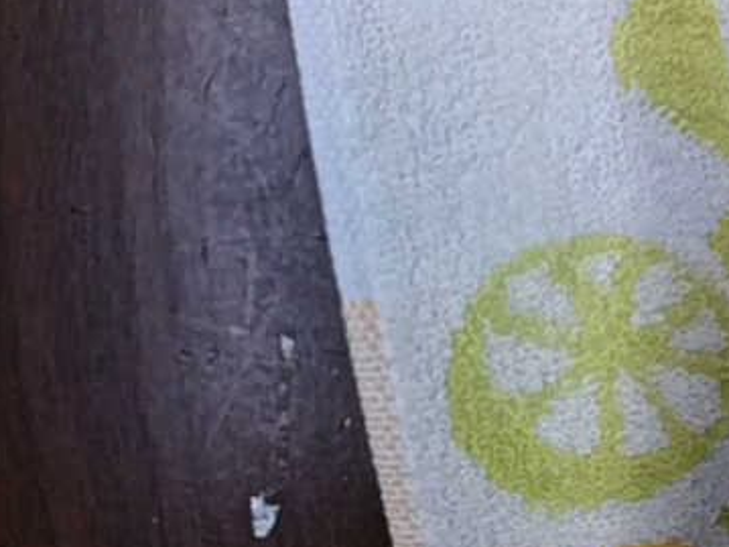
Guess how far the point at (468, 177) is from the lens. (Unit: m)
roughly 0.080 m
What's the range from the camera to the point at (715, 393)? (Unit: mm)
roughly 77 mm
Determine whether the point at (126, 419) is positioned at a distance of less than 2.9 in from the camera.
no
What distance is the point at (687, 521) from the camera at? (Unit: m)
roughly 0.079 m
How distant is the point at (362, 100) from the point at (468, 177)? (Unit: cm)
roughly 1.6 cm
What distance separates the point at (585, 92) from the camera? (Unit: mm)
roughly 77 mm
